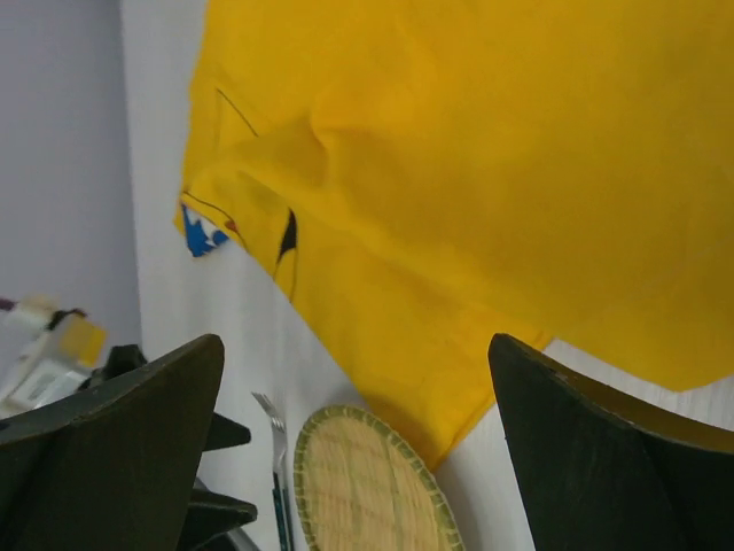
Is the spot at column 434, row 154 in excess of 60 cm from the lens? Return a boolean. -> false
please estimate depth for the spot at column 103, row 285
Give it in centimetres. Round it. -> 75 cm
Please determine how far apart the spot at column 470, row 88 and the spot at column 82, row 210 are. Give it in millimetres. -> 698 mm
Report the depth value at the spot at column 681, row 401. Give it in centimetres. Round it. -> 18 cm
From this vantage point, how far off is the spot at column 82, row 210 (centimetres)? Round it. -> 71 cm
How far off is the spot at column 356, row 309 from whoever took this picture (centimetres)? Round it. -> 33 cm
